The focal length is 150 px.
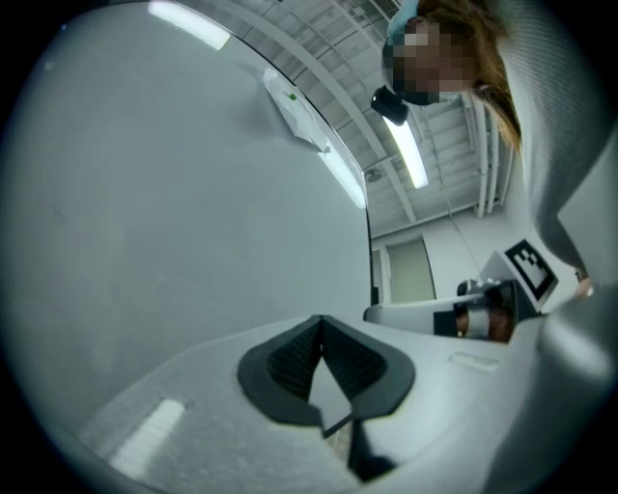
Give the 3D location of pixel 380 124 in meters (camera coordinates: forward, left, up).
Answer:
(1.190, -0.702, 1.262)

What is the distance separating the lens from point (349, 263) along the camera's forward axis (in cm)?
31.1

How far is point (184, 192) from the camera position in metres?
0.099

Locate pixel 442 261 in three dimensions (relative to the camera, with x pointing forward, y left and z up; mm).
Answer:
(1849, -2034, -277)

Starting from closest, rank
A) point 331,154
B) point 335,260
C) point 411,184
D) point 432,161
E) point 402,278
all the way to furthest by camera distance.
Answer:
point 335,260
point 331,154
point 432,161
point 411,184
point 402,278

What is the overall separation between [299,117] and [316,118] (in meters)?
0.155

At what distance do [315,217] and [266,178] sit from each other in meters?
0.104

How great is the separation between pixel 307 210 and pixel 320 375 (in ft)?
0.863

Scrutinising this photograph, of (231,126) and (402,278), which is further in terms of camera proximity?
(402,278)

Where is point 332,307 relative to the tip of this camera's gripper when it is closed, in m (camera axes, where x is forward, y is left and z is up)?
(0.128, -0.024, -0.055)

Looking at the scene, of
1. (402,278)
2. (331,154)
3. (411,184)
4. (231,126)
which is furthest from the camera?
(402,278)

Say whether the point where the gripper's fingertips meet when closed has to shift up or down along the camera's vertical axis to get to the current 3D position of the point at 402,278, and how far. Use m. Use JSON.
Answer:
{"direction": "down", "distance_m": 0.537}

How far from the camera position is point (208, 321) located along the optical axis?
0.350ft

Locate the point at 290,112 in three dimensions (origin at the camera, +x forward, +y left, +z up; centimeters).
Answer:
(24.6, 5.1, 28.5)

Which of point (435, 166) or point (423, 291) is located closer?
point (435, 166)

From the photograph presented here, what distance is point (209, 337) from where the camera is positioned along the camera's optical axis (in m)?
0.103

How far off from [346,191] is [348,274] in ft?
0.774

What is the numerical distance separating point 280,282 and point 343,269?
15.3cm

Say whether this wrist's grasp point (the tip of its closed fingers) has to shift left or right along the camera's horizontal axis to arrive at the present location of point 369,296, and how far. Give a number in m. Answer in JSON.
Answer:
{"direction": "right", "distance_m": 0.139}

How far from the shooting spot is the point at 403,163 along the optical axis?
5.023 feet

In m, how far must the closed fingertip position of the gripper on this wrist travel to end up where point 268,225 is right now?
0.118

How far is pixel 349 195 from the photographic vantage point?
0.406m

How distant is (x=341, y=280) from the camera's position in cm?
27.5

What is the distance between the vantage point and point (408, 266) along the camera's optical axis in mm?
2267

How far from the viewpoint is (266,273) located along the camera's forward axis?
16.2cm

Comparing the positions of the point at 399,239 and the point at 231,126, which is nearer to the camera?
the point at 231,126

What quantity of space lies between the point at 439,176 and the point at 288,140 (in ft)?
7.692
